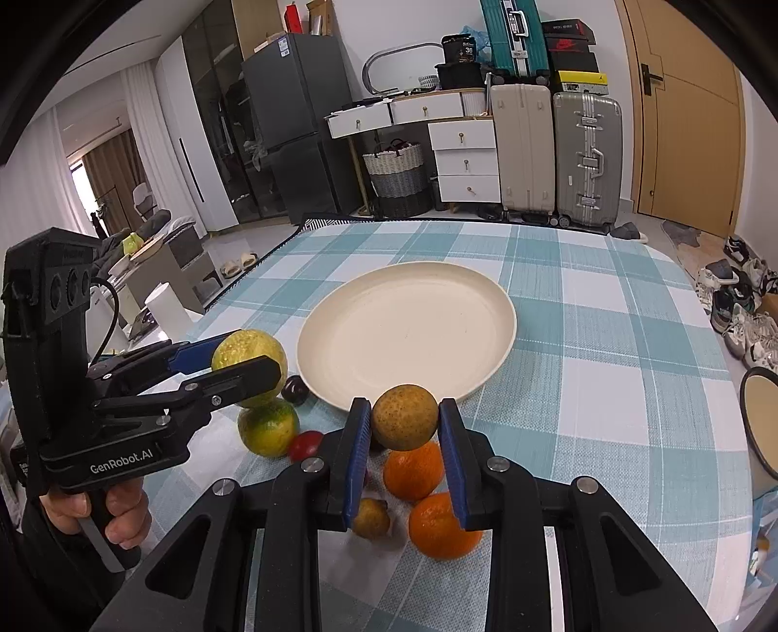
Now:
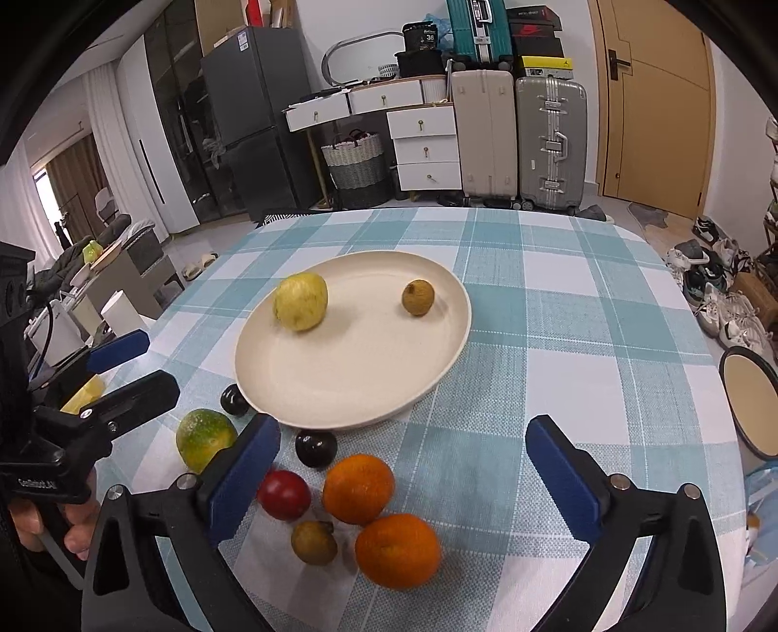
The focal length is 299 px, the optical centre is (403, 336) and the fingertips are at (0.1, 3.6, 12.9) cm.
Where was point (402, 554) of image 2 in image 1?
[450, 526]
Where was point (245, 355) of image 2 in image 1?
[307, 349]
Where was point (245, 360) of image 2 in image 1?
[307, 354]
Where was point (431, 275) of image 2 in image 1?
[479, 286]
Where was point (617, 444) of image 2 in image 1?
[638, 444]
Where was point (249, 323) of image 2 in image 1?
[309, 321]
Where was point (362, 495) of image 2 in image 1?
[421, 472]
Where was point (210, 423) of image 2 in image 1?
[276, 408]
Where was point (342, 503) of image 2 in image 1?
[402, 479]
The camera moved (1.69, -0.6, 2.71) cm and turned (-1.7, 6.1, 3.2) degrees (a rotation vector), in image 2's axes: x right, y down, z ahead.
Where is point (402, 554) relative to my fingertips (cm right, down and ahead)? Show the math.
In image 1: (450, 526)
Lens distortion: too large to triangulate
Depth by eye ≈ 10.6 cm
Right of the camera ≈ 0.0 cm
Down from the camera ≈ 9.6 cm
From the fingertips = (right, down, depth) − fingertips = (0.0, 9.6, 10.6) − (0.1, 3.6, 12.9) = (-0.1, 6.0, -2.3) cm
Would closing now pinch that exact spot? no
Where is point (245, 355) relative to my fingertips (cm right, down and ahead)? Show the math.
In image 1: (307, 349)
Lens distortion: too large to triangulate
Depth by eye ≈ 22.6 cm
Right of the camera ≈ -13.3 cm
Down from the camera ≈ 1.6 cm
From the fingertips = (right, down, depth) − fingertips = (-13.3, 1.6, 22.6) − (0.1, 3.6, 12.9) = (-13.4, -2.0, 9.7) cm
Would closing now pinch that exact spot? no
